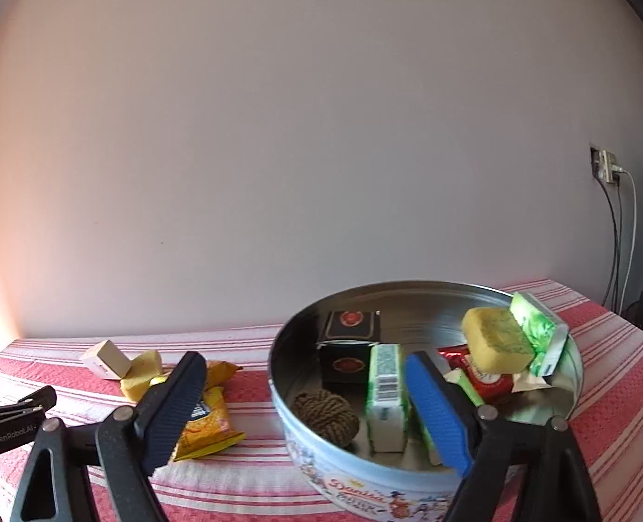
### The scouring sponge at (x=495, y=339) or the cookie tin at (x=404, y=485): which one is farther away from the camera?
The scouring sponge.

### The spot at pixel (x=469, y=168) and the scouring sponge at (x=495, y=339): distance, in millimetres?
Roughly 288 mm.

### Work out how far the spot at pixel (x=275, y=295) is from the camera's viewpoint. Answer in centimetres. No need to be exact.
Roughly 40 cm.

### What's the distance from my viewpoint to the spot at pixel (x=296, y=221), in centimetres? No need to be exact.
Roughly 37 cm.

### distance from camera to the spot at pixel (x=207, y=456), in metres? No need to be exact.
Roughly 0.18 m.

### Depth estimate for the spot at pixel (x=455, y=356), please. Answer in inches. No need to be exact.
Roughly 9 in.

